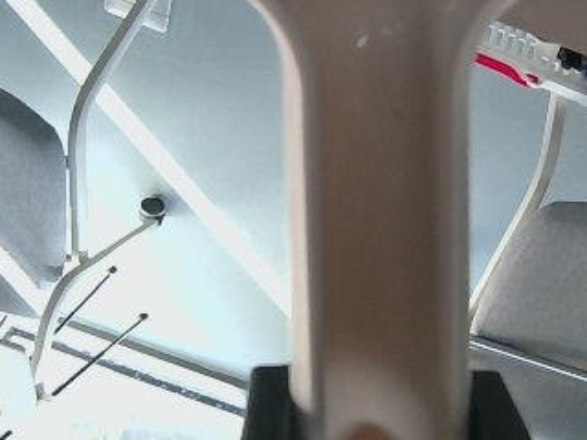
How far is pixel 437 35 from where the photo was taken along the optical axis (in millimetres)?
136

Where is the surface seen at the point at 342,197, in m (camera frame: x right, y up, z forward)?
(0.008, 0.004, 0.137)

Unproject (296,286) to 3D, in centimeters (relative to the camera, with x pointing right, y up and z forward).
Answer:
(0.0, -1.1, 14.0)

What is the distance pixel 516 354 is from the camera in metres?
1.06

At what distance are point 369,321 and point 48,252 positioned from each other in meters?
1.10

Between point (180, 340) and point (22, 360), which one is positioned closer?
point (22, 360)

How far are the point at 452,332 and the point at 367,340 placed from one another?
14 millimetres

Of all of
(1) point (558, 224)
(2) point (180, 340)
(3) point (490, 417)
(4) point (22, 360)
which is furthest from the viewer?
(2) point (180, 340)

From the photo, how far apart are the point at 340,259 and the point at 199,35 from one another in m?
1.25

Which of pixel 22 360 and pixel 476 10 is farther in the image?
pixel 22 360

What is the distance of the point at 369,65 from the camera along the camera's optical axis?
13.6cm

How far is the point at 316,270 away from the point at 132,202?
1.46 m

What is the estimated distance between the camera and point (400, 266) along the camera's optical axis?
0.14 metres

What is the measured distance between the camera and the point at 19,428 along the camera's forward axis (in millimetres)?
1164

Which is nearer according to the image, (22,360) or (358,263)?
(358,263)

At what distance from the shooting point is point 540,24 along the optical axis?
44.0cm

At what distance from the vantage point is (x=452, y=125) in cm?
13.7

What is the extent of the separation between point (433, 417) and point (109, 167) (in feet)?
4.74

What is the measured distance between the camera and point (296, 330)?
0.14m

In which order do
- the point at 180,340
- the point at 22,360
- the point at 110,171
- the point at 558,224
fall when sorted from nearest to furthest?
the point at 558,224 → the point at 22,360 → the point at 110,171 → the point at 180,340

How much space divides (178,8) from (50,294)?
0.48 metres

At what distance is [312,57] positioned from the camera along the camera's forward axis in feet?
0.45

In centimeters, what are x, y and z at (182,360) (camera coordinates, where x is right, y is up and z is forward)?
(-23.2, -29.4, 177.6)
